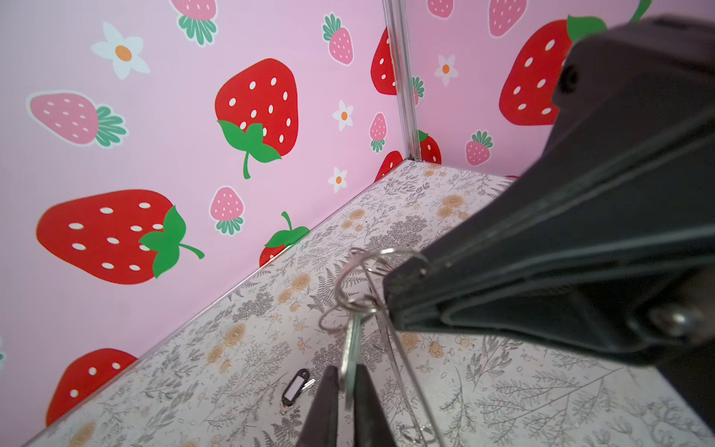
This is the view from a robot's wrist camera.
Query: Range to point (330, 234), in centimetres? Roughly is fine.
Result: 59 centimetres
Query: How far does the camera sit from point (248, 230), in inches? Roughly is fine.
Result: 22 inches
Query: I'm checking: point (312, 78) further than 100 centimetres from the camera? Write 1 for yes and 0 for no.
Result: 0
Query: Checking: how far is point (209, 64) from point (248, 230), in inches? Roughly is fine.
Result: 12 inches
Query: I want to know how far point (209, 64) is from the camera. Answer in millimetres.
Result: 436 millimetres
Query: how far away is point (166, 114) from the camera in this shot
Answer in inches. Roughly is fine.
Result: 17 inches
